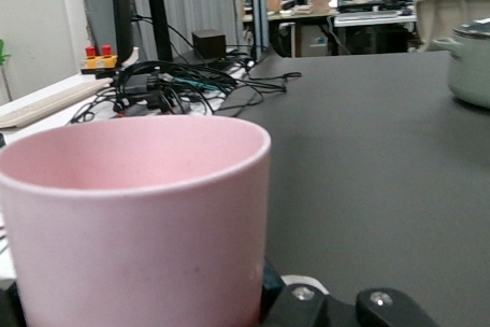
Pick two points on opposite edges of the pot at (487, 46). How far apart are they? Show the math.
Physical size ~ 15.4 cm
Edges: (478, 20), (478, 104)
Size in pixels = 104 - 20 = 84 px
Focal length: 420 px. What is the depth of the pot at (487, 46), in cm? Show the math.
Depth = focal length * physical size / size in pixels = 420 * 15.4 / 84 = 77.0 cm
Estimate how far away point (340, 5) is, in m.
2.745
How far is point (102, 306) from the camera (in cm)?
8.2
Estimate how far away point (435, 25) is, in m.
1.963
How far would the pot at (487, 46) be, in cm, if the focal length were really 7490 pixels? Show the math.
Depth = focal length * physical size / size in pixels = 7490 * 15.4 / 84 = 1373.2 cm
